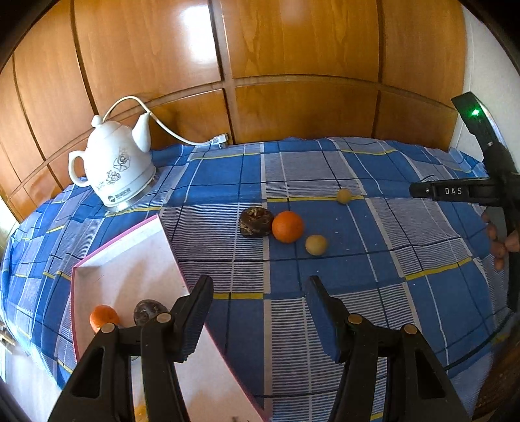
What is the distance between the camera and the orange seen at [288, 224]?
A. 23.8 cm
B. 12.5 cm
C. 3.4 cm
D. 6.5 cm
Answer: A. 23.8 cm
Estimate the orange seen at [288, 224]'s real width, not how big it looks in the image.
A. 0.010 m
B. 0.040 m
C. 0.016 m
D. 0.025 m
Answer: B. 0.040 m
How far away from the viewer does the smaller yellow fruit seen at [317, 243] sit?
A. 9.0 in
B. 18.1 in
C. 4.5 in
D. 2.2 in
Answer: A. 9.0 in
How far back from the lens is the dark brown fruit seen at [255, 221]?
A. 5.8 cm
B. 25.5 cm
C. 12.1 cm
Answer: B. 25.5 cm
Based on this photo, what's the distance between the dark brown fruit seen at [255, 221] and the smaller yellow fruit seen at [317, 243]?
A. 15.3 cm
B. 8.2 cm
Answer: B. 8.2 cm
